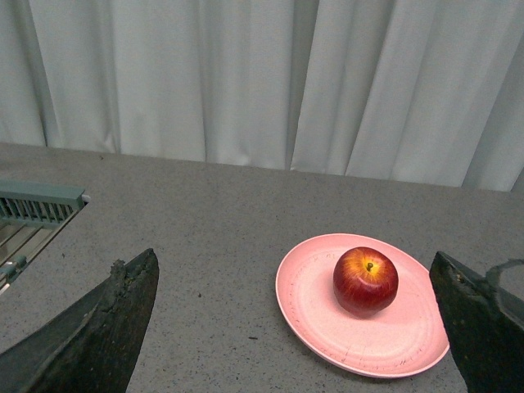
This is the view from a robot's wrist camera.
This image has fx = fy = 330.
Would you say the apple at (366, 281) is wider than 5 cm?
=> yep
Guess how far the apple at (366, 281) is from the lens. Measure in cm.
=> In camera coordinates, the apple at (366, 281) has a depth of 38.2 cm.
Distance from the grey-green slatted rack at (33, 209) to the apple at (366, 281), in cm?
=> The actual distance between the apple at (366, 281) and the grey-green slatted rack at (33, 209) is close to 64.7 cm.
